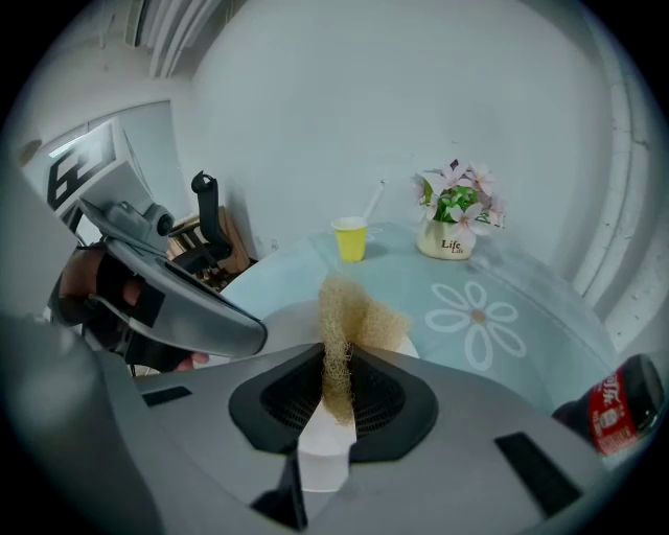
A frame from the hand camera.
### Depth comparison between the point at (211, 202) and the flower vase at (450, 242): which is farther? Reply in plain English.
The point at (211, 202) is further away.

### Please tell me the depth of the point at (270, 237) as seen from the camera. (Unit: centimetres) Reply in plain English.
131.4 cm.

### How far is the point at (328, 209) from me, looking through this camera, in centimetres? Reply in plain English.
84.5 cm.

